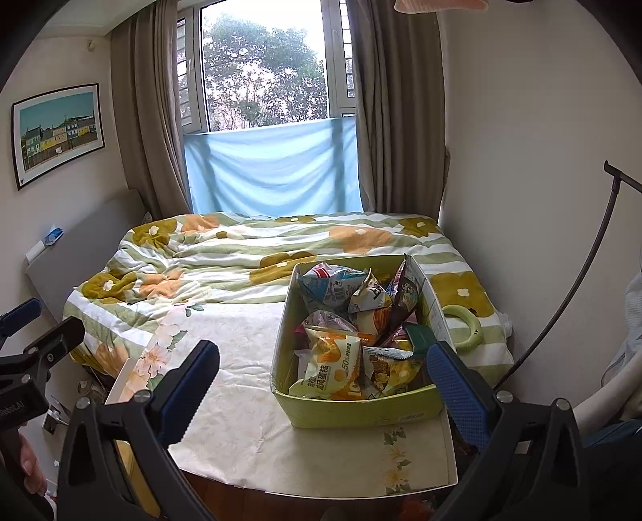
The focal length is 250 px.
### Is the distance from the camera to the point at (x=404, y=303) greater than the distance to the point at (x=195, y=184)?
no

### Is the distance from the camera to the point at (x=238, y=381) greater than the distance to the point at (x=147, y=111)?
no

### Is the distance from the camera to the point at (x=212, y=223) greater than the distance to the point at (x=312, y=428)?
yes

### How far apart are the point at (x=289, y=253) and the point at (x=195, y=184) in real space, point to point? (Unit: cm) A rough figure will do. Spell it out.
one hundred fifteen centimetres

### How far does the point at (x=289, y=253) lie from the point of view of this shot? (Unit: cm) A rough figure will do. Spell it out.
one hundred nineteen centimetres

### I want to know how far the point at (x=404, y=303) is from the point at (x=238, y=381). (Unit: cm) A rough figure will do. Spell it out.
thirty-six centimetres

